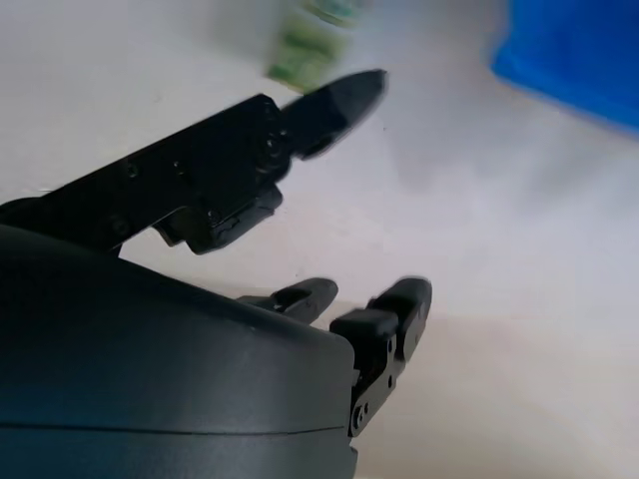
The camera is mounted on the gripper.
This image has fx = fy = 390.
sensor-to-surface at 549,258 distance:
40 cm
depth at the surface at 454,245:
41 cm
the surface at 502,247 z distance from camera:
40 cm
measured depth of the surface at 559,251:
39 cm
greater camera distance (the surface at 493,139, the surface at 510,219):
The surface at 510,219
point-to-point distance the surface at 502,247–the surface at 549,258:
5 cm
depth to the surface at 454,441:
67 cm
